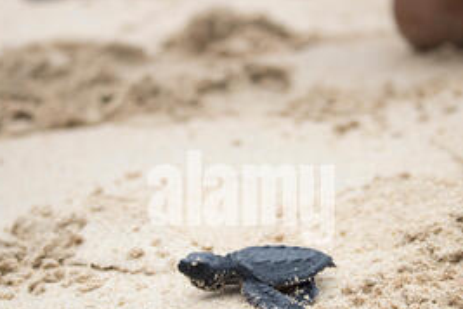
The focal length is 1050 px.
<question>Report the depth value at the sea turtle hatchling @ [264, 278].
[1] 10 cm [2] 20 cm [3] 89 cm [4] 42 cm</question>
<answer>4</answer>
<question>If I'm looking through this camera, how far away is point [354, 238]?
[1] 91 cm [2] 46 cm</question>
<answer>2</answer>
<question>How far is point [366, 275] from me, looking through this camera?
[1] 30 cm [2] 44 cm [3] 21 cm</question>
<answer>2</answer>
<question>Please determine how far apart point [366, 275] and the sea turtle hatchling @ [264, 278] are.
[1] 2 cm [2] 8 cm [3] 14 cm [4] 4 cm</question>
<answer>4</answer>
